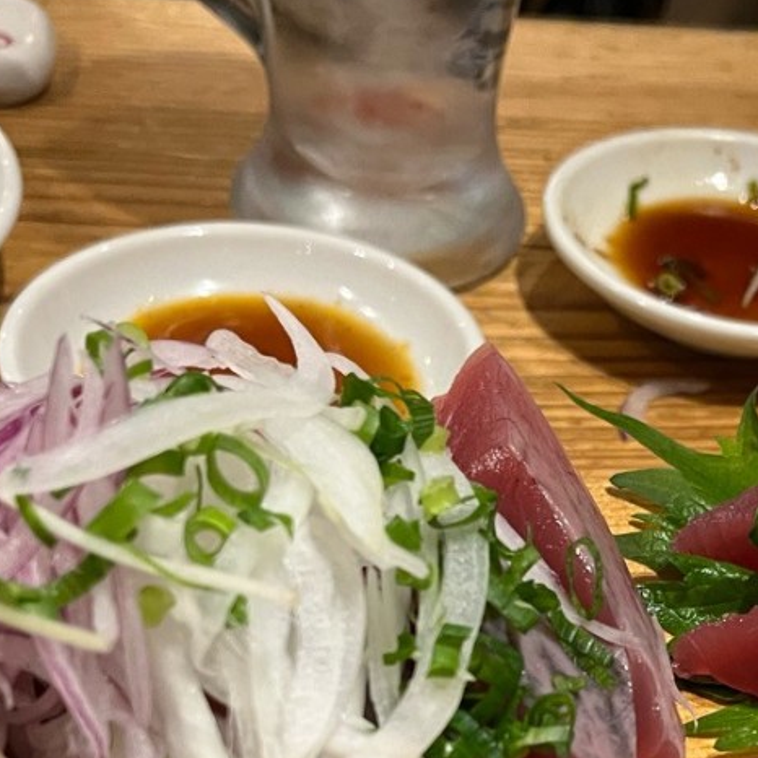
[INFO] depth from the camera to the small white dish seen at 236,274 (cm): 47.8
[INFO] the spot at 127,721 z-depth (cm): 33.1
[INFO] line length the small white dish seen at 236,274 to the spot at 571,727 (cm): 17.3
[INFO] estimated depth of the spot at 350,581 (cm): 33.9
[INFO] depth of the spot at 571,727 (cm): 35.2
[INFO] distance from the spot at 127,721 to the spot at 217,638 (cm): 1.8
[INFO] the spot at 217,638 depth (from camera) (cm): 33.1
